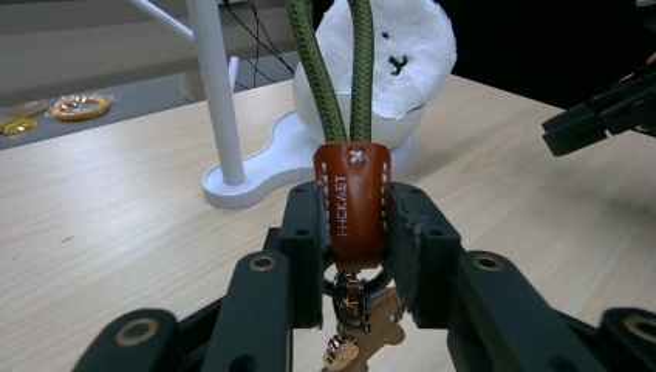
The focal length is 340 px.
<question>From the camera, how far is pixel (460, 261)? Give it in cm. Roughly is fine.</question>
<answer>7 cm.</answer>
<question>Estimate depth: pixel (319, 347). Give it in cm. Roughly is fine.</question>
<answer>20 cm.</answer>
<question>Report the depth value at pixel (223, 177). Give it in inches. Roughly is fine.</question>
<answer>12 in.</answer>
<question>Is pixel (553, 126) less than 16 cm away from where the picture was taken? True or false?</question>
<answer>False.</answer>
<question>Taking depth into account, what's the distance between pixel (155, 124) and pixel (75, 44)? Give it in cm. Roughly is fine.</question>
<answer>120 cm.</answer>
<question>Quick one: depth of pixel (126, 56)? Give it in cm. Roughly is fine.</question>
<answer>138 cm.</answer>
